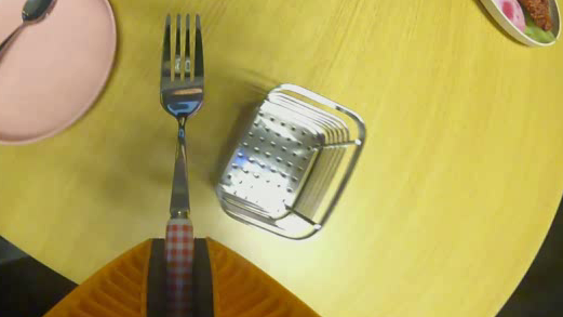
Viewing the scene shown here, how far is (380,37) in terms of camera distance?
0.336 metres

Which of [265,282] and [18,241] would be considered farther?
[18,241]

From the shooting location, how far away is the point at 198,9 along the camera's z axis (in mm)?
303

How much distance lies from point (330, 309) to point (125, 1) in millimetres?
403

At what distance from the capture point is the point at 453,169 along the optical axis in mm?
348

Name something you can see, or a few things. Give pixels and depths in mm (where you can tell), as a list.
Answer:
- fork (182, 139)
- pink plate (56, 79): 272 mm
- wire cutlery holder (289, 159)
- spoon (1, 49): 247 mm

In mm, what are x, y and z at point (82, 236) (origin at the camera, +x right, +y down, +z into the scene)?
(-173, 88, 279)

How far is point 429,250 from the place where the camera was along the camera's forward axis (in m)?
0.341

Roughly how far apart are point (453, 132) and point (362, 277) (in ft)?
0.619

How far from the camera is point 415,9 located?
348 mm

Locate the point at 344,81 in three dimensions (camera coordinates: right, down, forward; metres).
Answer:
(0.062, -0.080, 0.326)

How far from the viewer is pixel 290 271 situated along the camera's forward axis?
313 millimetres

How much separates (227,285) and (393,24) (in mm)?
337

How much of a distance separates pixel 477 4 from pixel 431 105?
189 mm

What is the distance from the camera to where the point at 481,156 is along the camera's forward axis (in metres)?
0.358

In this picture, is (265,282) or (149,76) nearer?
(265,282)

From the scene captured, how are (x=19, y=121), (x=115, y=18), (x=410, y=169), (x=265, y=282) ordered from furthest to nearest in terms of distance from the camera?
(x=410, y=169)
(x=115, y=18)
(x=19, y=121)
(x=265, y=282)

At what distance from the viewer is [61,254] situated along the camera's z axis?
275 millimetres
